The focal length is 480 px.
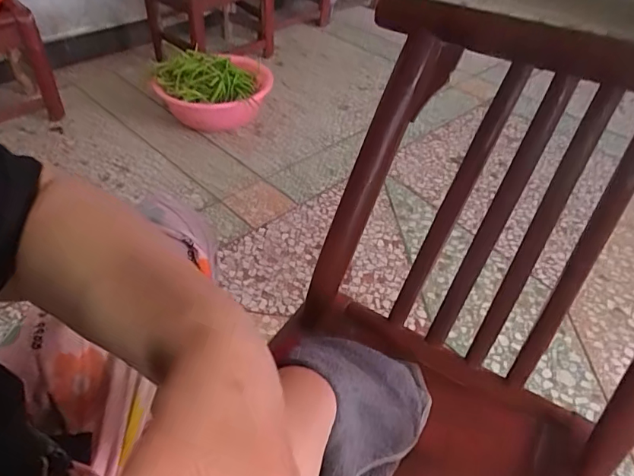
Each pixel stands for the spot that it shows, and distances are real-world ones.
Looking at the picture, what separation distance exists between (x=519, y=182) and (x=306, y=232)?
0.745m

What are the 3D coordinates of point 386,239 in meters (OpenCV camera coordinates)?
(0.174, 0.003, 1.195)

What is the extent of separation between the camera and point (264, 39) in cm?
177.4

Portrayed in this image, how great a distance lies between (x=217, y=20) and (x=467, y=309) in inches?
59.86

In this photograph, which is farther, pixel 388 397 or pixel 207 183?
pixel 207 183

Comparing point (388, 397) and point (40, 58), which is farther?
point (40, 58)

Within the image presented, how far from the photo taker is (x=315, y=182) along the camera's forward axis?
1320 mm

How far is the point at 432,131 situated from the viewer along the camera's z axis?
1608mm

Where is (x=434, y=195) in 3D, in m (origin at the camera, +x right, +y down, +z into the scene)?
(0.330, -0.119, 1.346)

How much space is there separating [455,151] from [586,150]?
114.5cm

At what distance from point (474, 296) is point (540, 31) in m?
0.698

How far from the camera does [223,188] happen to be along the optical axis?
4.221 feet

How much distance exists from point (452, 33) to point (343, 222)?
224 mm

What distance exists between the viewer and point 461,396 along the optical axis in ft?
1.798

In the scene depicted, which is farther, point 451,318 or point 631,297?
point 631,297

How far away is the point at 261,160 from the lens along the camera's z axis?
138.4 centimetres

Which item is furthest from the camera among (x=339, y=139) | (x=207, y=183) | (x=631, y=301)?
(x=339, y=139)

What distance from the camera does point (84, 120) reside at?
149.2 centimetres

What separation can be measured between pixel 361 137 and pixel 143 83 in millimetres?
759

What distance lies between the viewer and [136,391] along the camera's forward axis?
0.449 metres

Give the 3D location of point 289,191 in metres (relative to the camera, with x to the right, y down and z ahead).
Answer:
(-0.074, -0.123, 1.275)

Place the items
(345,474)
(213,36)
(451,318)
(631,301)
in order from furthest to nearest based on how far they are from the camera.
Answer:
(213,36), (631,301), (451,318), (345,474)

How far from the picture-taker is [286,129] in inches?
58.22
